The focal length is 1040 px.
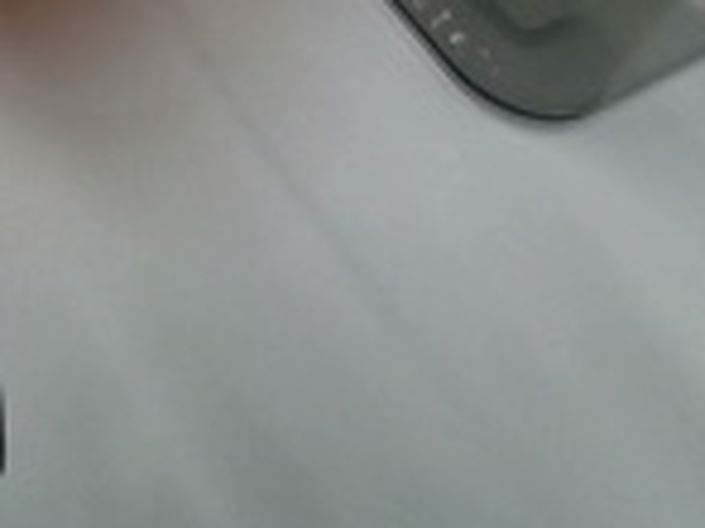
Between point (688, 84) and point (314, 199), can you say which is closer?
point (314, 199)

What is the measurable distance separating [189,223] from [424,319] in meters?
0.040

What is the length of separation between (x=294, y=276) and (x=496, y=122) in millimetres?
54

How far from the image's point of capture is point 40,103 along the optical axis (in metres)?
0.165

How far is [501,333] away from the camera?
16.9 cm

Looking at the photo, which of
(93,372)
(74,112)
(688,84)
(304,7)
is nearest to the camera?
(93,372)

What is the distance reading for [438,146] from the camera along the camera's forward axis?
18.5cm

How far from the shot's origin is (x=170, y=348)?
151 millimetres

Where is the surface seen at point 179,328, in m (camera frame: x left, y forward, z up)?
(0.025, 0.153, -0.009)

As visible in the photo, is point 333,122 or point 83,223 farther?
point 333,122

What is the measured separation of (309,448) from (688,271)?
0.081 m

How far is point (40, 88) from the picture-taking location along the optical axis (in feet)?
0.547

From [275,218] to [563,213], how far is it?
0.175ft

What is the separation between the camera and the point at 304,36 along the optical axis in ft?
0.619

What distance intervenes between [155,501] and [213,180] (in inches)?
2.07

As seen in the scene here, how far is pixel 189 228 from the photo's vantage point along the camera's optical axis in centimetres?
16.2

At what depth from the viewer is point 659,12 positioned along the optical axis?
6.68 inches

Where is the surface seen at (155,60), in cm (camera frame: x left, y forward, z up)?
(3.3, 17.6, 3.5)

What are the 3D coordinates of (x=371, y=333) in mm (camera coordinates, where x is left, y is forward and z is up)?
(-3, 162, -11)

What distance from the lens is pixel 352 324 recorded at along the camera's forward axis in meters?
0.162

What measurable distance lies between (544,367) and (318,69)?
0.215 ft

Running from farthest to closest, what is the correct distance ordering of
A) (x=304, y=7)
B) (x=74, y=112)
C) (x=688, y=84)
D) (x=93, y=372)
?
(x=688, y=84) → (x=304, y=7) → (x=74, y=112) → (x=93, y=372)
